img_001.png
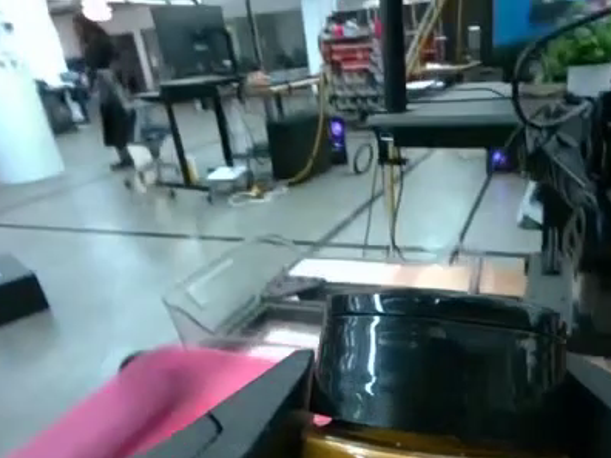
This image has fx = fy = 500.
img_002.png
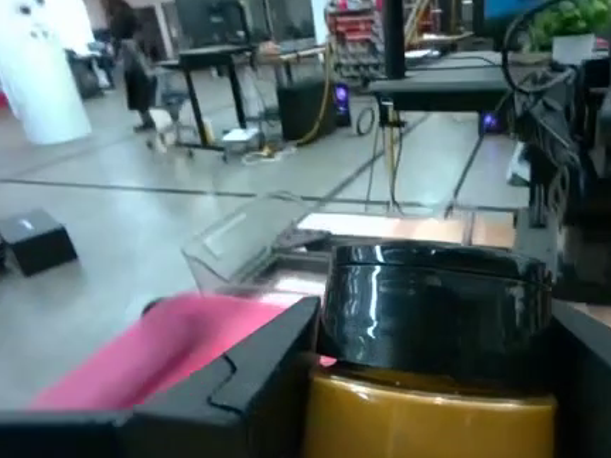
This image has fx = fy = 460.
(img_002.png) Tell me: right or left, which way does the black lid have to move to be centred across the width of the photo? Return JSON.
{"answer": "left"}

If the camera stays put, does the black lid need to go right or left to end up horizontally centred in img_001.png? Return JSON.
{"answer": "left"}

